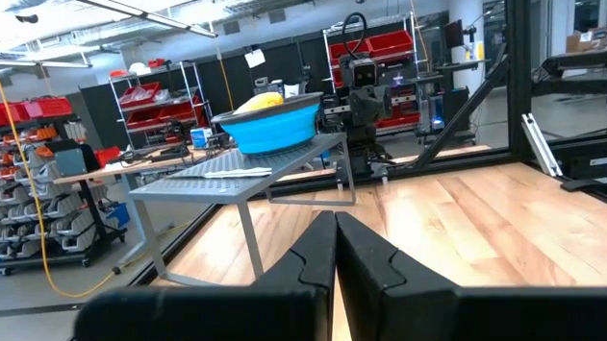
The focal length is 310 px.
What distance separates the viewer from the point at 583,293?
0.03 metres

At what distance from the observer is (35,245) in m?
2.64

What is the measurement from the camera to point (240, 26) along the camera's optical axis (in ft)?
14.78

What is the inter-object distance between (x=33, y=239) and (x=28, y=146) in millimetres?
800

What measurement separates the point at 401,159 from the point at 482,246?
0.48 m

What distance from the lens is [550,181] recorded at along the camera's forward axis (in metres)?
0.58

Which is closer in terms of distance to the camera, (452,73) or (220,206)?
(220,206)

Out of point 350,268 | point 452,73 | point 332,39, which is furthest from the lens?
point 332,39

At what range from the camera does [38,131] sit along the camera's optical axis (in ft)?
7.80

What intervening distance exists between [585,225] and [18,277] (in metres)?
3.64

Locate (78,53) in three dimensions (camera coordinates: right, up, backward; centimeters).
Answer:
(-331.2, 172.6, -459.2)

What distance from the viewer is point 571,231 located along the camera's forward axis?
0.42 metres

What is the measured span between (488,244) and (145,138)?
4628mm

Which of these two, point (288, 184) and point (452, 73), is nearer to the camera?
point (288, 184)

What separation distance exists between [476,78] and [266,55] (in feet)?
8.61

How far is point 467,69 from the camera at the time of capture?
3531 mm

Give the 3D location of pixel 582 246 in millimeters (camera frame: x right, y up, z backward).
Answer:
(354, -96, -385)

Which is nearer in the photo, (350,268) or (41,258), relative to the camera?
(350,268)

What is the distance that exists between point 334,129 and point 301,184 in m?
0.22

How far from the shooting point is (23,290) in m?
2.36

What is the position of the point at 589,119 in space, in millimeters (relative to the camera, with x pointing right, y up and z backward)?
(3001, 535, -3198)

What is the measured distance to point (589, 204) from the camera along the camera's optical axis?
18.74 inches

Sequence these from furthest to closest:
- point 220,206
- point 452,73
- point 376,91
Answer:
point 452,73, point 220,206, point 376,91
